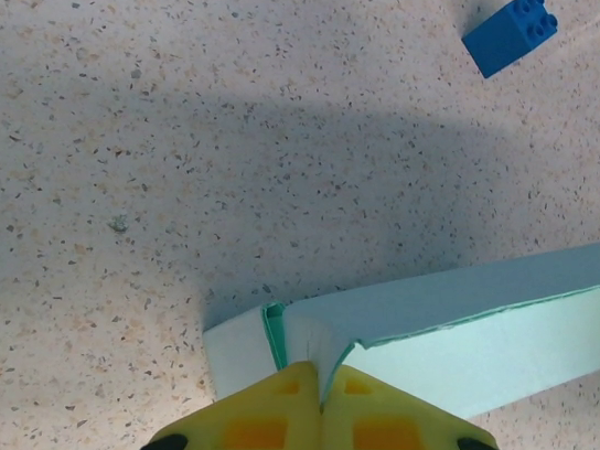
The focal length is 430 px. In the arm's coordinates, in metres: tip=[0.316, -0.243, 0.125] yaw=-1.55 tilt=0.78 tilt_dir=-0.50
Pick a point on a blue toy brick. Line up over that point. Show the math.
Blue toy brick: pixel (522, 25)
Going straight down, the gripper lands at: (240, 359)
Offset right in the picture ≈ 0.167 m
Offset up in the picture ≈ 0.186 m
Picture right, in the arm's axes = (cos(yaw), sin(yaw)) = (cos(-1.55), sin(-1.55)) = (0.021, -1.000)
Picture up, in the arm's axes = (-sin(yaw), cos(yaw)) = (1.000, 0.021)
Move = offset right · picture right + offset up · picture up = 0.167 · (0.021, -1.000) + 0.186 · (1.000, 0.021) = (0.190, -0.163) m
Goal = tip + move = (0.316, -0.243) + (0.190, -0.163) = (0.506, -0.406) m
Distance to move = √(0.190² + (-0.163)²) = 0.250 m
Lined up to begin with (within 0.02 m)? 0.250 ≥ 0.02, so no
